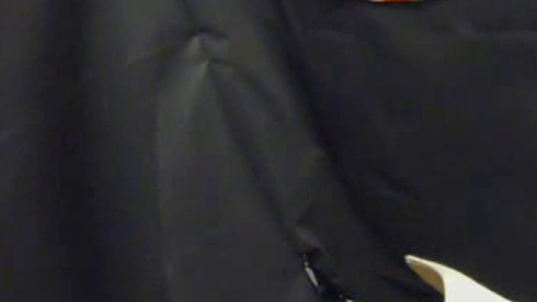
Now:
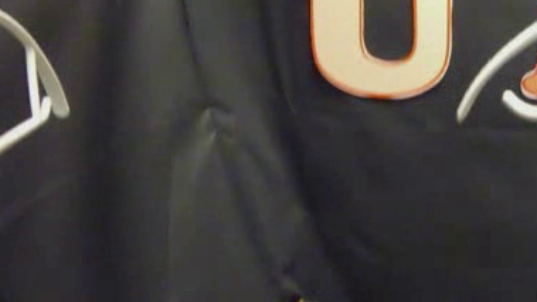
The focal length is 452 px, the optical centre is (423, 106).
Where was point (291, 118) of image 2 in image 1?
[295, 42]
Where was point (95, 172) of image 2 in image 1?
[61, 117]
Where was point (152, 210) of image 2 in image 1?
[136, 159]
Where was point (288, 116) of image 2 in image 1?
[292, 41]
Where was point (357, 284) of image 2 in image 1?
[385, 231]
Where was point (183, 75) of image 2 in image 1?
[166, 1]
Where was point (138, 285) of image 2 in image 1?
[126, 251]
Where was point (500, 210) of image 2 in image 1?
out of view
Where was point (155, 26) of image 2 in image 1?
out of view
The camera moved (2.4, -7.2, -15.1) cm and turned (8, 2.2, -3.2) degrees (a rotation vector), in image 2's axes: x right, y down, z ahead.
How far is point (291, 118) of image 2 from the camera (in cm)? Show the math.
In image 1: (295, 42)
Lens distortion: too large to triangulate
Depth ≈ 98.1 cm
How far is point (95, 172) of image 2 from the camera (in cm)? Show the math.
In image 1: (61, 117)
Lens distortion: too large to triangulate
Depth ≈ 62.1 cm
